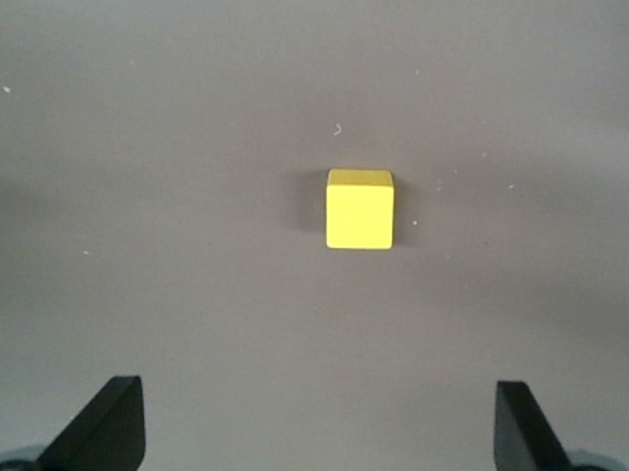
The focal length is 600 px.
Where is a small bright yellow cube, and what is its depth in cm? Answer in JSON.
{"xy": [358, 194], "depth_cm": 44.4}
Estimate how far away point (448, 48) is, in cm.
46.4
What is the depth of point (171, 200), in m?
0.501
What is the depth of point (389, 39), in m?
0.463
